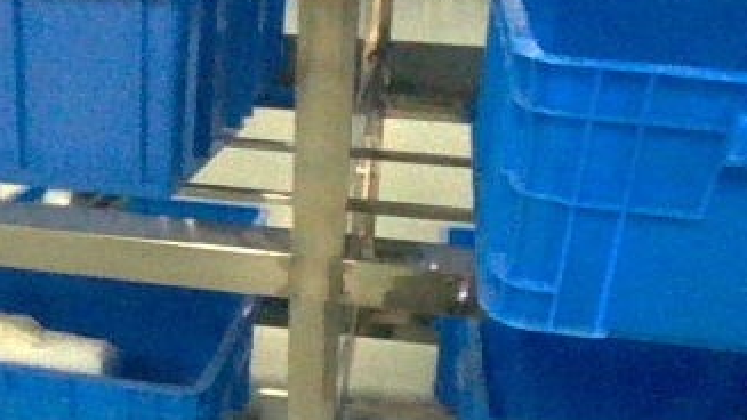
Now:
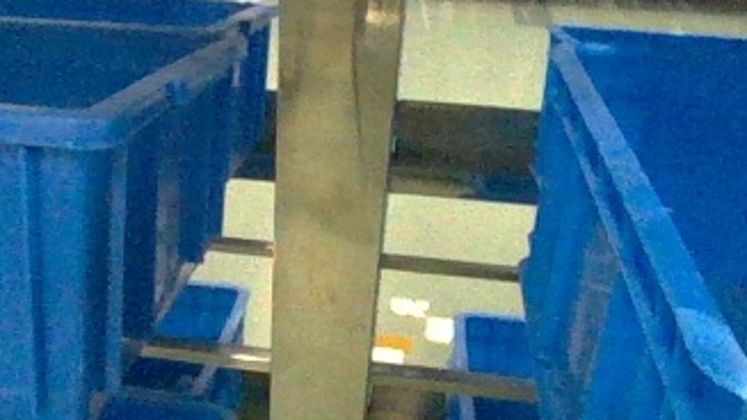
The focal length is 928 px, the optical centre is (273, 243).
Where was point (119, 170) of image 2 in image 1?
[195, 20]
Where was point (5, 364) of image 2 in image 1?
[121, 147]
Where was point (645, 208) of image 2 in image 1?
[517, 16]
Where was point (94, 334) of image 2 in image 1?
[176, 134]
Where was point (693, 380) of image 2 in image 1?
[517, 67]
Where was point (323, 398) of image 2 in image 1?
[326, 130]
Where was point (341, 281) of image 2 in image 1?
[336, 50]
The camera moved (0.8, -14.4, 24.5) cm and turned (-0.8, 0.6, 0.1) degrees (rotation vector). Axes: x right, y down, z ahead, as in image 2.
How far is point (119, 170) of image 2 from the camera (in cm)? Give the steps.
Match in image 1: (195, 20)
Lens distortion: small
Corrected for the turn = (195, 20) rotated by (0.8, -0.6, -0.1) degrees = (185, 6)
Disparity in y = 6 − 170 = -164 px
Pixels from centre = 6 − 243 = -237 px
Depth = (focal length × move down − pixels from centre × move ahead) ÷ disparity = (928 × (-14.4) − (-237) × 24.5) ÷ (-164) = (-13363.2 − (-5806.5)) ÷ (-164) = -7556.7 ÷ (-164) = 46.1 cm
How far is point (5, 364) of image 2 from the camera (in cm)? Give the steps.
Match in image 1: (121, 147)
Lens distortion: small
Corrected for the turn = (121, 147) rotated by (0.8, -0.6, -0.1) degrees = (111, 134)
Disparity in y = 134 − 364 = -230 px
Pixels from centre = 134 − 243 = -109 px
Depth = (focal length × move down − pixels from centre × move ahead) ÷ disparity = (928 × (-14.4) − (-109) × 24.5) ÷ (-230) = (-13363.2 − (-2670.5)) ÷ (-230) = -10692.7 ÷ (-230) = 46.5 cm
